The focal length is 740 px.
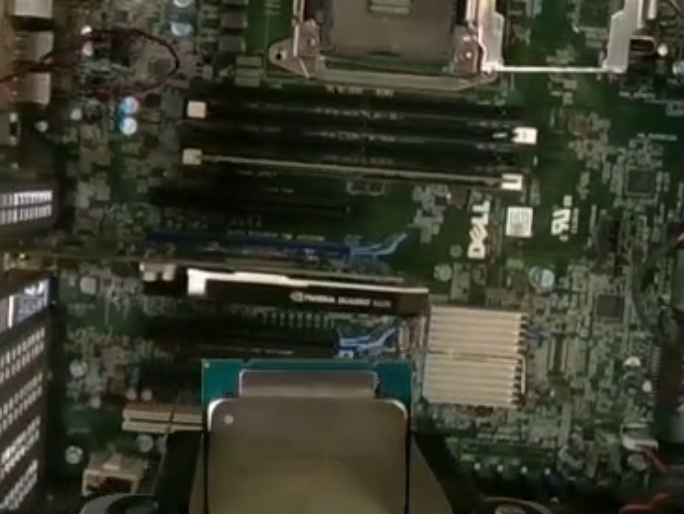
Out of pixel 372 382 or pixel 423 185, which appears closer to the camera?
pixel 372 382

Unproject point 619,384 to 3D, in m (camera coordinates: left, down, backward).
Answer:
(-0.128, 0.059, -0.365)

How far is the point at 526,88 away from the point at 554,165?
0.04 m

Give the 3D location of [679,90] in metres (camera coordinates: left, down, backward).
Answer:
(-0.152, -0.076, -0.353)

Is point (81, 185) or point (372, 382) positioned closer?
point (372, 382)

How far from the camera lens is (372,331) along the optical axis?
1.127ft

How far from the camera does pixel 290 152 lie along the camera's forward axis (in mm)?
332

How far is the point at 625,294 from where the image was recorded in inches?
14.23

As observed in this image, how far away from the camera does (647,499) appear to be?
370mm

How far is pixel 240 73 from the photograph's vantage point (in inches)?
12.92

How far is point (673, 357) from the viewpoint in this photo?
0.36 m

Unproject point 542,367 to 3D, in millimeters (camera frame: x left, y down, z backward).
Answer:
(-92, 51, -360)

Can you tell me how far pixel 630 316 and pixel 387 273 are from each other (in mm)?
117

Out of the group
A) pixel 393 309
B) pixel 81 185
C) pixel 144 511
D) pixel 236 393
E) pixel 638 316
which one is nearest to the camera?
pixel 144 511

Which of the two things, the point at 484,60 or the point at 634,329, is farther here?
the point at 634,329

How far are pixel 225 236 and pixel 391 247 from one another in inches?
2.99

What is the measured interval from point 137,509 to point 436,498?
2.14 inches

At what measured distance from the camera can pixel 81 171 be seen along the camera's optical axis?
0.33 metres

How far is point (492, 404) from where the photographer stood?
0.35 meters

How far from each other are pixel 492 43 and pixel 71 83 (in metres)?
0.19

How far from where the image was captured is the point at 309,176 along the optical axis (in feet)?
1.11

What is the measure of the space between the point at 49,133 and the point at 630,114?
265 mm

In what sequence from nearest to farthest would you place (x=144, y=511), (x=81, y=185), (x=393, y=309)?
(x=144, y=511) < (x=393, y=309) < (x=81, y=185)
